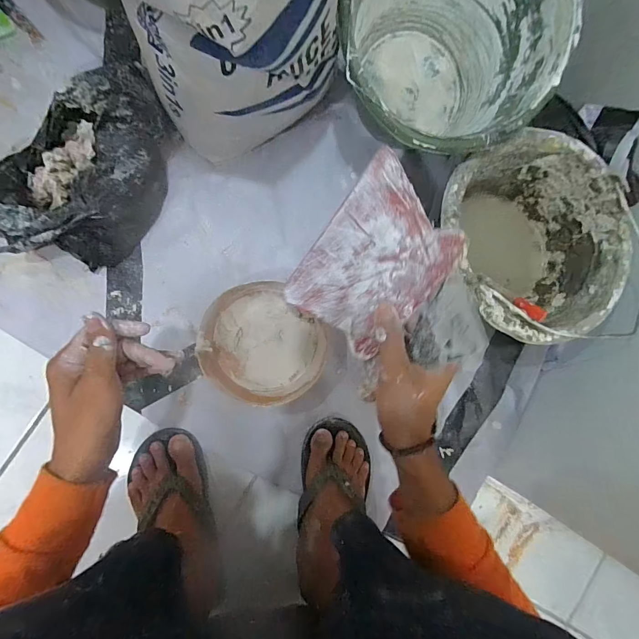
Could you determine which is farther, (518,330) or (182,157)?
(182,157)

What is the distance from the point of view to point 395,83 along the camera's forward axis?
19.87 inches

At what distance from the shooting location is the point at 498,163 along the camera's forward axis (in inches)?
17.69

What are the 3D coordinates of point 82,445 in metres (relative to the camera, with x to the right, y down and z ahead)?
(-0.189, 0.101, 0.280)

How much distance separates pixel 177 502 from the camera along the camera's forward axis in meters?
0.486

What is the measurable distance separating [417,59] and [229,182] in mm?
322

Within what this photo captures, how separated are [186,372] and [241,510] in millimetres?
224

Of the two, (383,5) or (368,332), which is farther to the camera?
(383,5)

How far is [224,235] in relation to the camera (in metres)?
0.517

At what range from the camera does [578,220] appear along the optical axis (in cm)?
47.6

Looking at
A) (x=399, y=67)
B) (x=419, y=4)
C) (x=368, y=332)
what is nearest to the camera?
(x=368, y=332)

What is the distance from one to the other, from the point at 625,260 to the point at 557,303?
87 mm

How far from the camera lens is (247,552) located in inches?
20.28

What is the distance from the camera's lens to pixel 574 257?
490mm

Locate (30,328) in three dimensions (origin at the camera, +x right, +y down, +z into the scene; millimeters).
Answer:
(-405, 13, 491)

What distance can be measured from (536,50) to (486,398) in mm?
450

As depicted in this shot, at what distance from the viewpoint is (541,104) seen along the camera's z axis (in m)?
0.374

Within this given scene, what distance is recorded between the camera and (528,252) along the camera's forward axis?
55.0 centimetres

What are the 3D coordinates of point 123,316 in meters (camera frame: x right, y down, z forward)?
(-0.281, -0.004, 0.502)

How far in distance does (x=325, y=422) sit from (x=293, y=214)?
315 millimetres

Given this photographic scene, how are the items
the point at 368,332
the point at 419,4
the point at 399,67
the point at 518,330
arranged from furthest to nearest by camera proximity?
1. the point at 399,67
2. the point at 419,4
3. the point at 518,330
4. the point at 368,332

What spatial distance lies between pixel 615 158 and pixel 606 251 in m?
0.146

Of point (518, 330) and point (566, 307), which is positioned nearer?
point (518, 330)
